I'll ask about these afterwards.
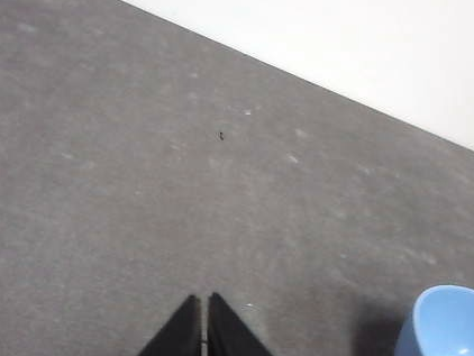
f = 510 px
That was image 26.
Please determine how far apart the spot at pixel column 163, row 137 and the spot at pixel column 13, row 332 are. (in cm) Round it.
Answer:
Approx. 23 cm
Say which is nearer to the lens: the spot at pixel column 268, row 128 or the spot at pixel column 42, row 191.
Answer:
The spot at pixel column 42, row 191
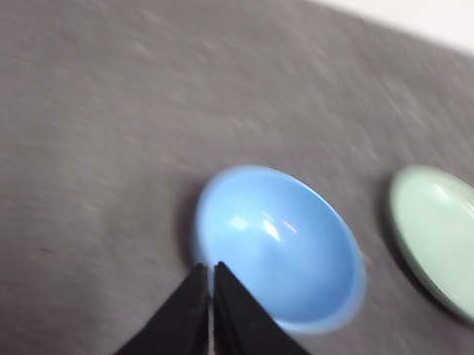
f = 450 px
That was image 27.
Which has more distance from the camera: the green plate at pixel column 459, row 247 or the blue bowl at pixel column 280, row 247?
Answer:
The green plate
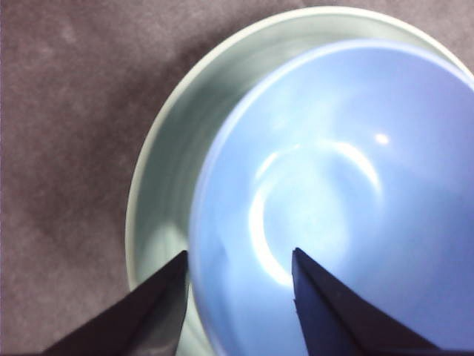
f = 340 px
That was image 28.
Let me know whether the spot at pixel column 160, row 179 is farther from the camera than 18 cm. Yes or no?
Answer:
No
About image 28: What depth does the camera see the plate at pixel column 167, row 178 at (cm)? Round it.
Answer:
Approx. 14 cm
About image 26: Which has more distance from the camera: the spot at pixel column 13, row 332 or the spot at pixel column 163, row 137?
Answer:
The spot at pixel column 163, row 137
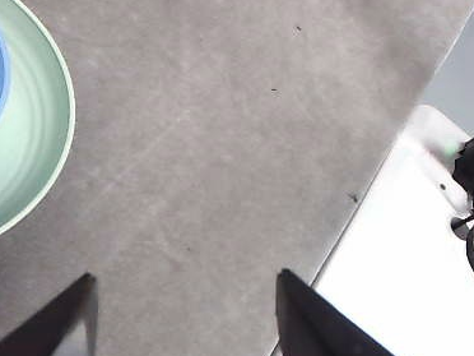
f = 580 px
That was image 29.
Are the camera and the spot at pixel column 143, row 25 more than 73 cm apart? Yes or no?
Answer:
No
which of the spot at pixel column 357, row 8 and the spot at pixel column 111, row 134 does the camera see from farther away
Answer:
The spot at pixel column 357, row 8
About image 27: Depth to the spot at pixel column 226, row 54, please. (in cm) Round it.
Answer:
Approx. 56 cm
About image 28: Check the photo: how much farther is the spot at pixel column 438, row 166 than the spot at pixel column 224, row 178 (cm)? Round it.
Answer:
Approx. 2 cm
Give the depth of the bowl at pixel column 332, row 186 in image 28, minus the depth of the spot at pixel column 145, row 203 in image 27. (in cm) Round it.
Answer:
-21 cm
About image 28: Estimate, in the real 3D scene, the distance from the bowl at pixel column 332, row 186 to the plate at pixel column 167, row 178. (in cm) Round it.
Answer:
Approx. 8 cm
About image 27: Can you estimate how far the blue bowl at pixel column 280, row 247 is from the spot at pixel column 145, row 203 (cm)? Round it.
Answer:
Approx. 12 cm
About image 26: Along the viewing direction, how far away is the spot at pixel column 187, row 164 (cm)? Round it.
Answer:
Approx. 41 cm
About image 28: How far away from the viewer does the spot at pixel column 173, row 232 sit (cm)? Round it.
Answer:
Approx. 15 cm
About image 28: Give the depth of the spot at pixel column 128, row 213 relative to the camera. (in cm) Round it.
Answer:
Approx. 13 cm
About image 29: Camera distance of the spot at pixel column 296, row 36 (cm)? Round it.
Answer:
Approx. 51 cm
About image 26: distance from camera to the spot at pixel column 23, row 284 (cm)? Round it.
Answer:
Approx. 25 cm
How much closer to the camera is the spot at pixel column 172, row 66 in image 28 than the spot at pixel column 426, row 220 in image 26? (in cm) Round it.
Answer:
36 cm
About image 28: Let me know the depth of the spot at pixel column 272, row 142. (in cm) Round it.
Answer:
Approx. 15 cm
